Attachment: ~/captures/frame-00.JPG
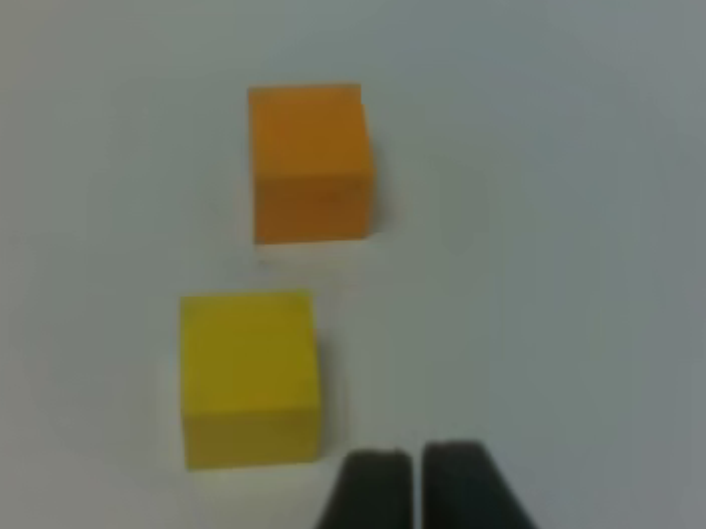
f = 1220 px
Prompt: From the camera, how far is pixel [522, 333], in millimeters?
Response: Approximately 423 mm.

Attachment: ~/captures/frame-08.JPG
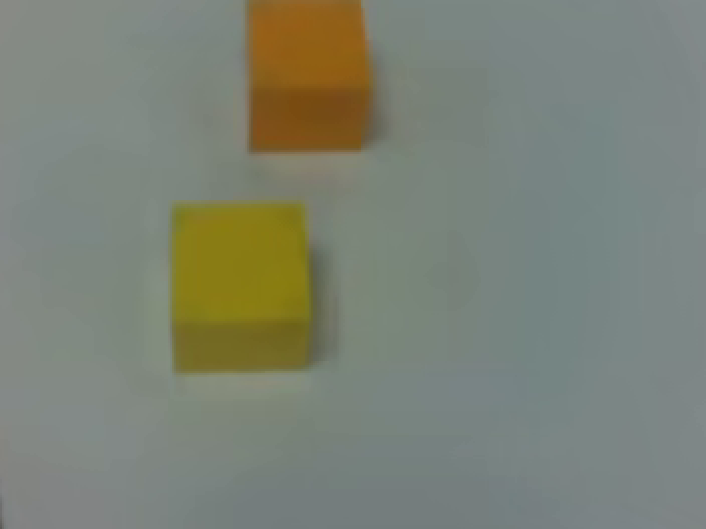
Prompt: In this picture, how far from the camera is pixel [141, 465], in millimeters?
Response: Approximately 366 mm.

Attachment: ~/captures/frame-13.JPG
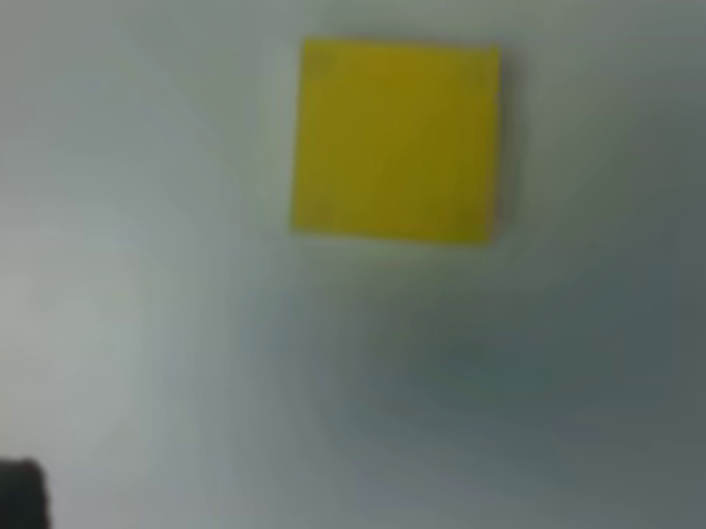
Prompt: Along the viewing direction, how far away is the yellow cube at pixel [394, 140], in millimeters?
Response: Approximately 244 mm.

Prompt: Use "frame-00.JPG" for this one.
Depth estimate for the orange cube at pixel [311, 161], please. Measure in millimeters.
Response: Approximately 408 mm.

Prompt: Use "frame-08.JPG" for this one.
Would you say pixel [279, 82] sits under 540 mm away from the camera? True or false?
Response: True.

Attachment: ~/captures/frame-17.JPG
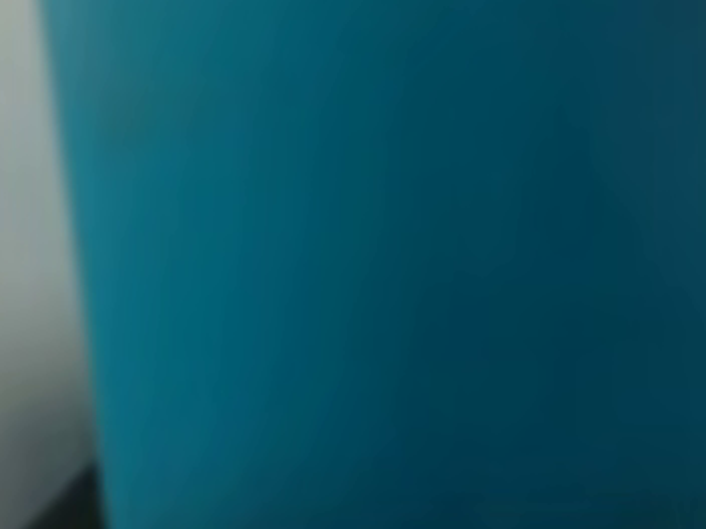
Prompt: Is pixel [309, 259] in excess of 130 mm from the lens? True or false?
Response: False.

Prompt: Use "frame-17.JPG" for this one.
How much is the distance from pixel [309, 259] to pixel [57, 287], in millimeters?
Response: Approximately 54 mm.

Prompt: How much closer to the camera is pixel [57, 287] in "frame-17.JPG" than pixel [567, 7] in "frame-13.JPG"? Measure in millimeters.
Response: 157 mm.

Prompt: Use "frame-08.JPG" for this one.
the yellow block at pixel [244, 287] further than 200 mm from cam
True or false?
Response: True.

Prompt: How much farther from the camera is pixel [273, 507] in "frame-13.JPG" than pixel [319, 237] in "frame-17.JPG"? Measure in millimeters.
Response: 201 mm.

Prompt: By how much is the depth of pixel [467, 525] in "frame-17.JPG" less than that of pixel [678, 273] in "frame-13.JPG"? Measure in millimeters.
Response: 192 mm.

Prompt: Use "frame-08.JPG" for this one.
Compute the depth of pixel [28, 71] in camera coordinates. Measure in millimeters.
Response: Approximately 437 mm.

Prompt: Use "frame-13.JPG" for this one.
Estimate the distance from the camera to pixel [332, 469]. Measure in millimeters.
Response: Approximately 282 mm.

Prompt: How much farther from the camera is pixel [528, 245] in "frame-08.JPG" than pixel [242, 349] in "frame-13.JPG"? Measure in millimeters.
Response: 140 mm.

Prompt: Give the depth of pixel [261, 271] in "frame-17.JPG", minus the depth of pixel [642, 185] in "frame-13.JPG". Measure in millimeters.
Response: -204 mm.

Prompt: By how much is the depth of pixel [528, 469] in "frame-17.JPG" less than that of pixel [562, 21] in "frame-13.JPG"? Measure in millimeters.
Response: 193 mm.

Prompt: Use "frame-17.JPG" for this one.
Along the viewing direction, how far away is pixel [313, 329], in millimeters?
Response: Approximately 85 mm.

